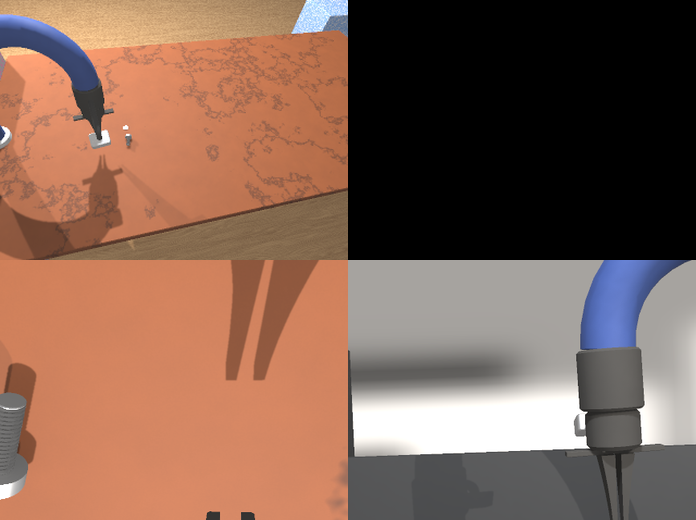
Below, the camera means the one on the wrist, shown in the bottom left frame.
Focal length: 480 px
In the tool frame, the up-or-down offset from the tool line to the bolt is 0.3 centimeters up.
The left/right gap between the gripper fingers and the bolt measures 9.0 centimeters left.
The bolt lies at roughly 18.7 centimeters from the camera.
